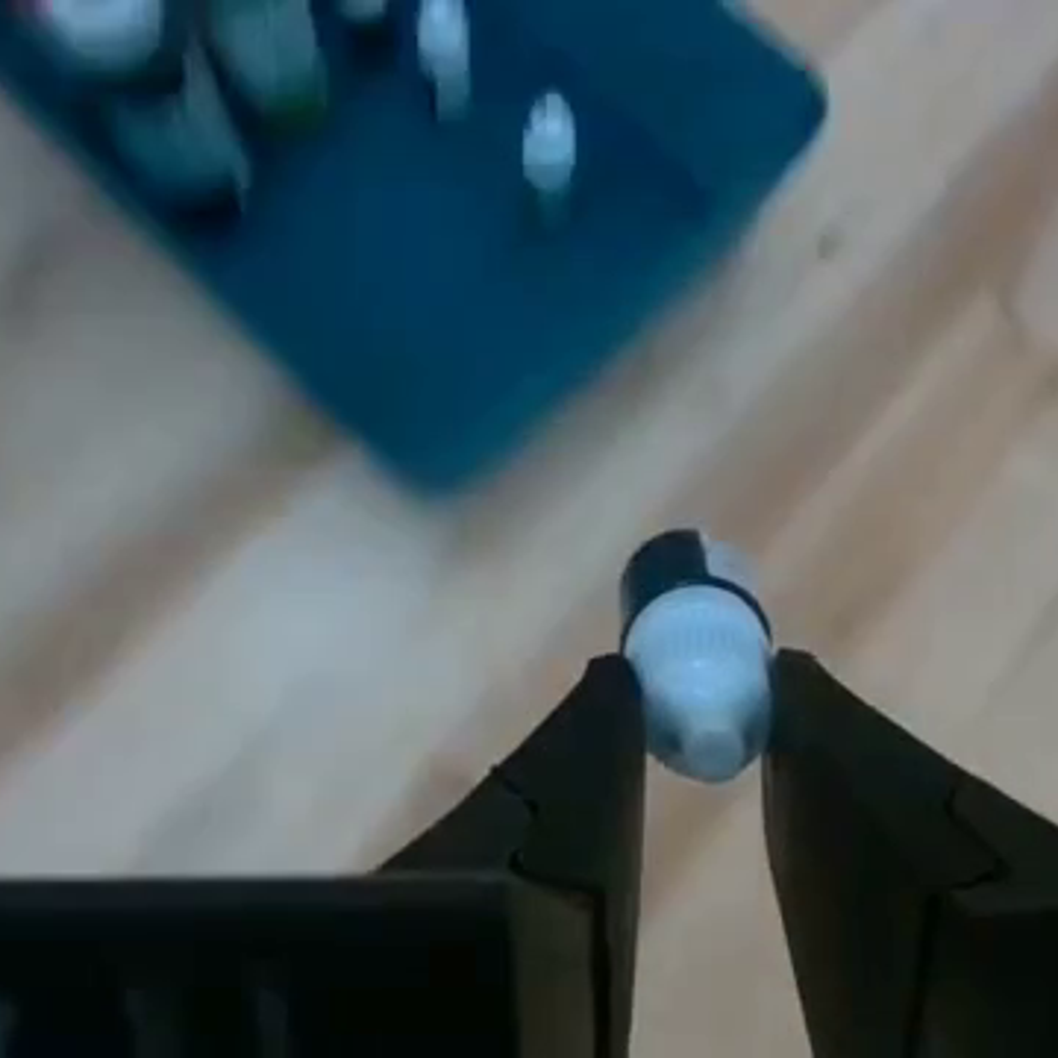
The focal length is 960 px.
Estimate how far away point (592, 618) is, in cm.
31.4
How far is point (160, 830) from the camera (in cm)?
28.3
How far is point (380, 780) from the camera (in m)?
0.29
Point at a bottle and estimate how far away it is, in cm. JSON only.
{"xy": [124, 45], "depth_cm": 25.3}
